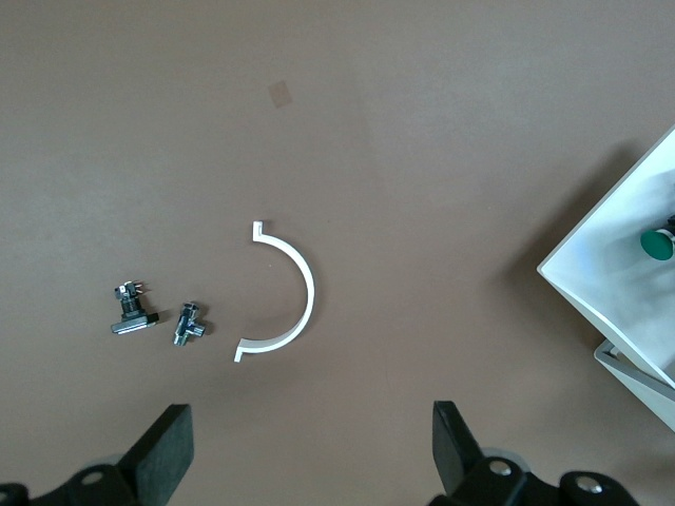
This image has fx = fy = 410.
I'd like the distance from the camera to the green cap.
roughly 49.7 cm
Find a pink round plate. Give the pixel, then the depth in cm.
I can't find the pink round plate in this picture.
